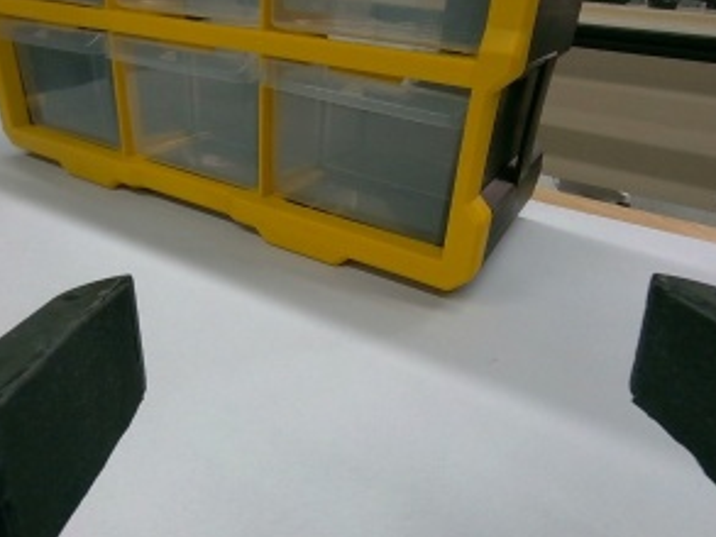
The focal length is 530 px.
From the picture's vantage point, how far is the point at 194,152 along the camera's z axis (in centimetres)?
34.5

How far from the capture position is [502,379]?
9.09 inches

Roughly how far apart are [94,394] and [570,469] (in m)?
0.170

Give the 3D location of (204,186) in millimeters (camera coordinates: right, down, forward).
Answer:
(-99, -53, 338)

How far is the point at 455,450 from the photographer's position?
7.67 inches

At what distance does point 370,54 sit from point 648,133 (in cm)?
120.8

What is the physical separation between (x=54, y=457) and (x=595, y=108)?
4.597 ft

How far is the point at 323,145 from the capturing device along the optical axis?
29.5 cm

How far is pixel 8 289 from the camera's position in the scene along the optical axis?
261 millimetres

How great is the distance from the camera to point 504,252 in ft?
1.111

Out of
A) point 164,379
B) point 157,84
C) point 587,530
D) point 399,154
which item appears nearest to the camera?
point 587,530

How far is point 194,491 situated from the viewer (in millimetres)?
170

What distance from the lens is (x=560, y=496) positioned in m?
0.181

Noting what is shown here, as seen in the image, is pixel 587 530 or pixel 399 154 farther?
pixel 399 154

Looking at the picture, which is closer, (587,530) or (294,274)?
(587,530)

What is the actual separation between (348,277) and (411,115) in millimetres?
95

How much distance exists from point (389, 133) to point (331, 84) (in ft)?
0.126

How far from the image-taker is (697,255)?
0.356 m

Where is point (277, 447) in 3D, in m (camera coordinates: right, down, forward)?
(-0.029, 0.064, 0.189)

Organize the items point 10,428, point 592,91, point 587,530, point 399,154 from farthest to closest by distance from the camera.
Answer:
1. point 592,91
2. point 399,154
3. point 587,530
4. point 10,428

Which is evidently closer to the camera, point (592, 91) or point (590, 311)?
point (590, 311)

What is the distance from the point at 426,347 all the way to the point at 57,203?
27.0cm

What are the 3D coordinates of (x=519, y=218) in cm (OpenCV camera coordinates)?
(11.7, -3.7, 38.9)
